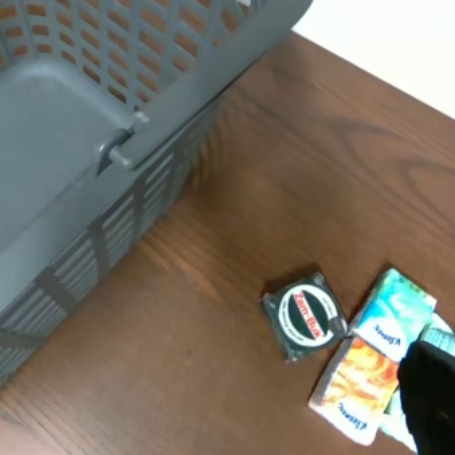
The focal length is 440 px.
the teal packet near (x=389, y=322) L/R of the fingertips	Right.
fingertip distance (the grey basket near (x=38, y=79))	442 mm.
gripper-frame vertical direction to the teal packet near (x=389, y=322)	Down.
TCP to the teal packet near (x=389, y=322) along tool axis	242 mm.
